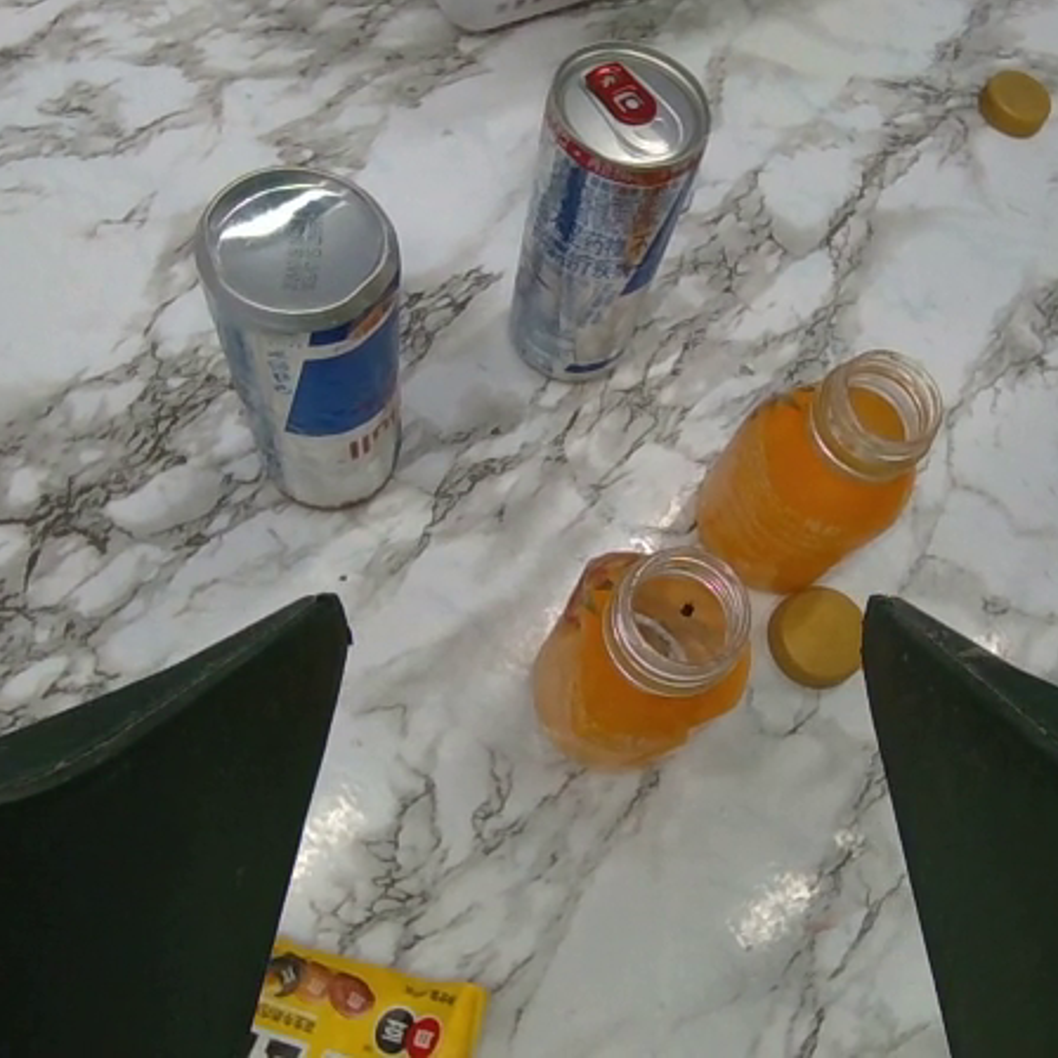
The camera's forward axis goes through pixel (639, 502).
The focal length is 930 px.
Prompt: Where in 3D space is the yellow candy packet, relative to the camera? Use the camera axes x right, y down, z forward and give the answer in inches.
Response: (-3.7, 6.0, 10.9)

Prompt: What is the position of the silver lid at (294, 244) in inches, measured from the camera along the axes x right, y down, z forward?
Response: (-3.6, -2.7, 9.5)

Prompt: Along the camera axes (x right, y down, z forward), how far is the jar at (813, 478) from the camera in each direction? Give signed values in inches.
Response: (2.3, -0.3, 12.0)

